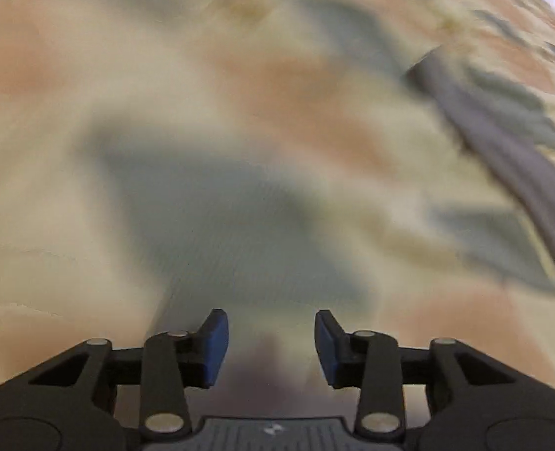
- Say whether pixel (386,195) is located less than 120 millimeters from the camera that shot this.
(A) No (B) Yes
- (A)
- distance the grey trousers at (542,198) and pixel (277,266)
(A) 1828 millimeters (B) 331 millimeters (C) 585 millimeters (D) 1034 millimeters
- (B)
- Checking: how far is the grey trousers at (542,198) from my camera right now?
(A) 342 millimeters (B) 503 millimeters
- (A)
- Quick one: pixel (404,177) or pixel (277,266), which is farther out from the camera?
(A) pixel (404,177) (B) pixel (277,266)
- (A)
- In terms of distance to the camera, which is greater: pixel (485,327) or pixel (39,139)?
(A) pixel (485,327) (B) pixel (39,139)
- (A)
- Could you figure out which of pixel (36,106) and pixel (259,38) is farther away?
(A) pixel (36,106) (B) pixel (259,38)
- (B)
